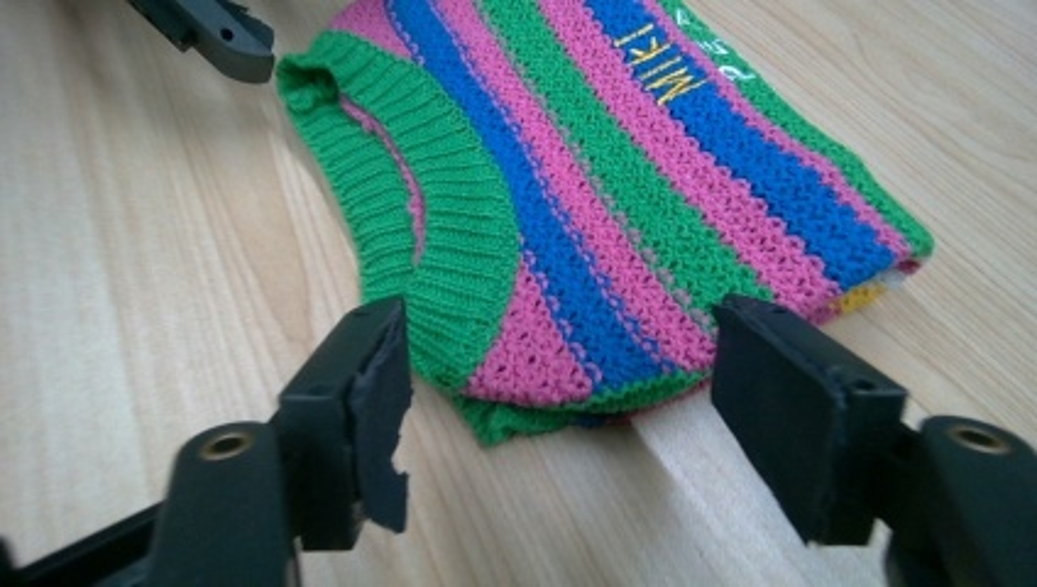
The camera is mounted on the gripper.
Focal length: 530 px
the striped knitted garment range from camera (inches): 5.5
